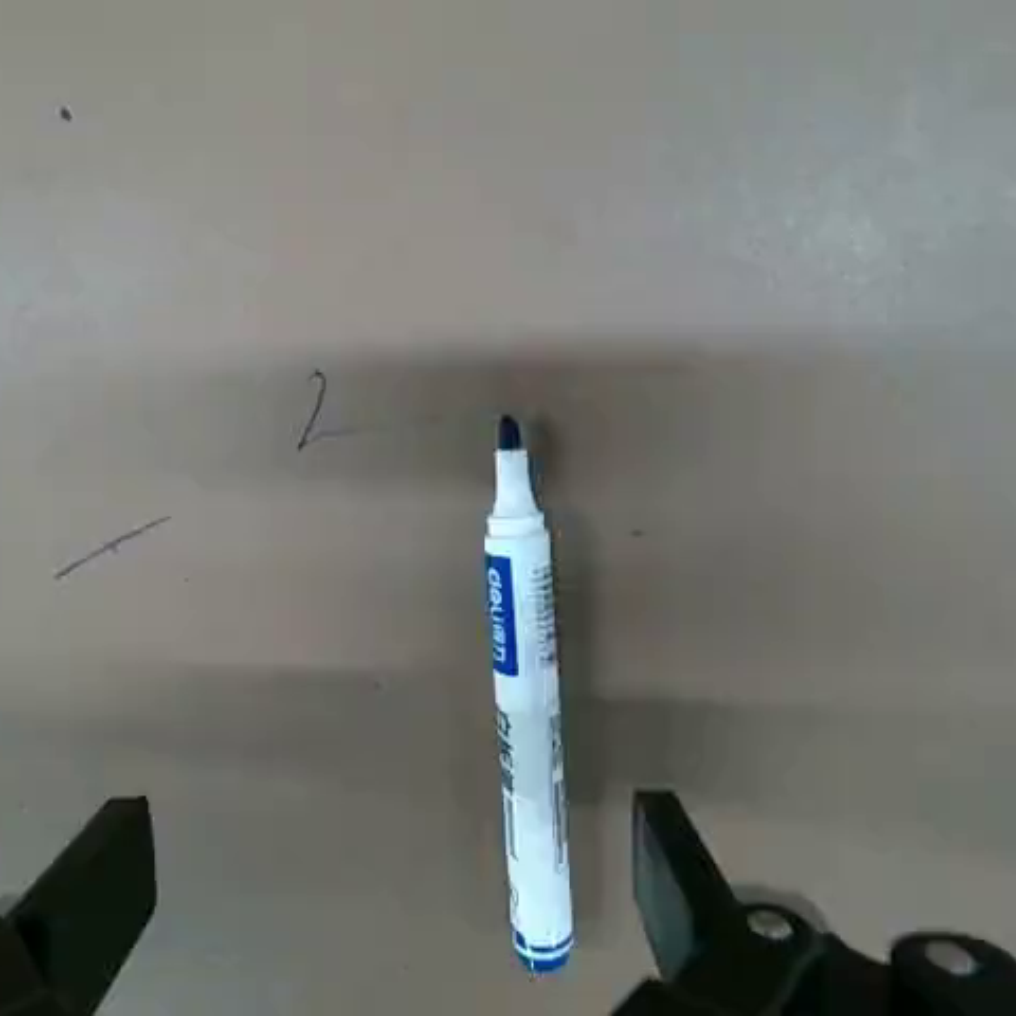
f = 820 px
Before the grasp: does the marker fit within a 30 mm grip aperture?
=> yes
How long would the marker be if I held it up to a ruler? Report lengths in mm. Just the number.
=> 128
Give me the range from the camera to the marker. Report lengths in mm. Just the number.
=> 175
